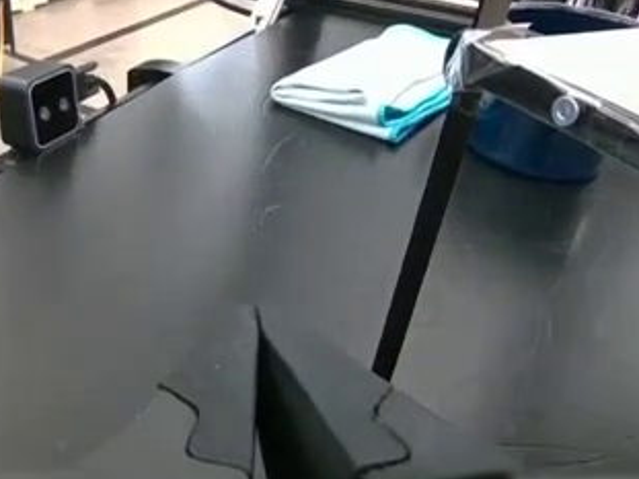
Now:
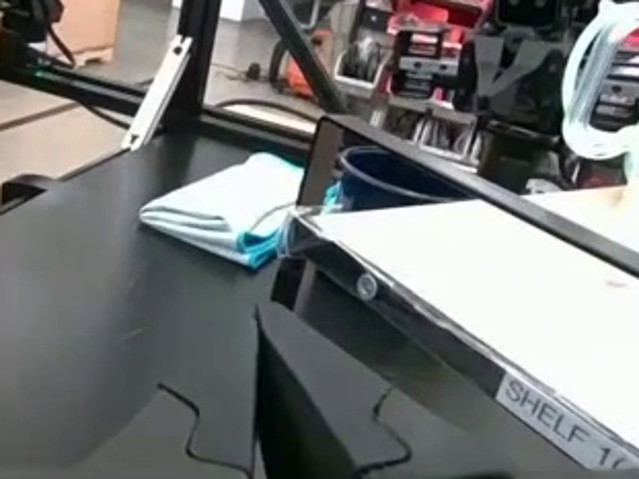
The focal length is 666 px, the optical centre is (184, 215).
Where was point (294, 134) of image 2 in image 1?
[433, 5]
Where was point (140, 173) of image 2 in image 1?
[268, 55]
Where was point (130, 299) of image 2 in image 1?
[266, 176]
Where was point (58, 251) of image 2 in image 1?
[189, 133]
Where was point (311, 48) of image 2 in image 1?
out of view
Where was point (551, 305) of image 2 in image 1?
out of view
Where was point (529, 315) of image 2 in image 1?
out of view
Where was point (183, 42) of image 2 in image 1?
out of view
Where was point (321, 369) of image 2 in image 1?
on the gripper
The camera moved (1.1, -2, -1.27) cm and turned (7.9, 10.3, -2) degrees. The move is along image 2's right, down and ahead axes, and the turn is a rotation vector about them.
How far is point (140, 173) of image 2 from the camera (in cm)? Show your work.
Match in image 1: (268, 55)
Lens distortion: small
Corrected for the turn = (268, 55) rotated by (-7.9, -10.3, 2) degrees = (151, 151)
Parallax in y = 151 - 173 = -22 px
Pixels from centre = 151 - 215 = -64 px
Depth = (focal length * move down - pixels from centre * move ahead) / parallax = (666 * (-2) - (-64) * (-1.27)) / (-22) = (-1332 - 81.28) / (-22) = -1413.28 / (-22) = 64.2 cm
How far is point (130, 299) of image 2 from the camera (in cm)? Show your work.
Match in image 1: (266, 176)
Lens distortion: small
Corrected for the turn = (266, 176) rotated by (-7.9, -10.3, 2) degrees = (145, 269)
Parallax in y = 269 - 299 = -30 px
Pixels from centre = 269 - 215 = 54 px
Depth = (focal length * move down - pixels from centre * move ahead) / parallax = (666 * (-2) - 54 * (-1.27)) / (-30) = (-1332 - (-68.58)) / (-30) = -1263.42 / (-30) = 42.1 cm
